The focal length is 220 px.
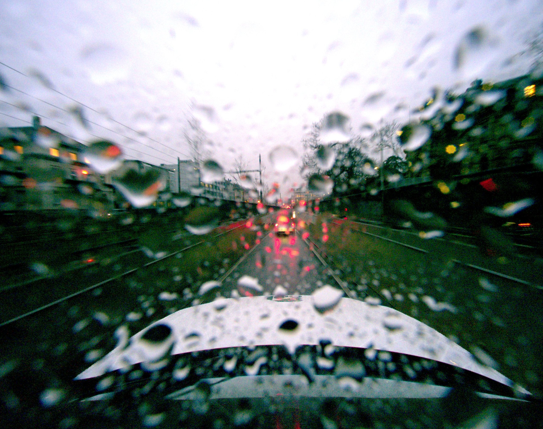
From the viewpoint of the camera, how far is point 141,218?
13.0 feet

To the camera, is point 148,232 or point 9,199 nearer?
point 9,199

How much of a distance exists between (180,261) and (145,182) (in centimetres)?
5998

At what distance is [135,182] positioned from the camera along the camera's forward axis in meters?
54.9

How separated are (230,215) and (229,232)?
4.72 ft

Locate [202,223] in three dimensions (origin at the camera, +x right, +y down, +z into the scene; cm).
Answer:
(-209, 27, 668)

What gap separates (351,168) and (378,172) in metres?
22.8

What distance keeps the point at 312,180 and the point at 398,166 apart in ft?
78.9

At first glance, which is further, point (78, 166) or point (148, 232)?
point (78, 166)

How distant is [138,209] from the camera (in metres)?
3.93

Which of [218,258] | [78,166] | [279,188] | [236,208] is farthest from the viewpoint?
[279,188]

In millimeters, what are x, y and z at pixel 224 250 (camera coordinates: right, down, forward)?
(-1722, 1318, 8126)

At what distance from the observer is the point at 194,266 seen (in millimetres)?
5492

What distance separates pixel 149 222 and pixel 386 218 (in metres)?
5.67

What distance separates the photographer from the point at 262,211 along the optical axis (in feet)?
76.3

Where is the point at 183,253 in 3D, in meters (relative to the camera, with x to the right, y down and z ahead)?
(-1.98, 0.86, 4.97)

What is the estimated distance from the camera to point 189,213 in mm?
5945

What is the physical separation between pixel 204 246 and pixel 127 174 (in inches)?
2372

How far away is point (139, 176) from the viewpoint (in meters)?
55.8

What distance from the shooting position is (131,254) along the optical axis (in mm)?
3360

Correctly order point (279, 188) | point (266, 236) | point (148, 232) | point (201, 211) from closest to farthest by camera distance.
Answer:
point (148, 232), point (201, 211), point (266, 236), point (279, 188)

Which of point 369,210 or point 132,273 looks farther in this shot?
point 369,210

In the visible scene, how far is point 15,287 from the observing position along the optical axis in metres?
1.98
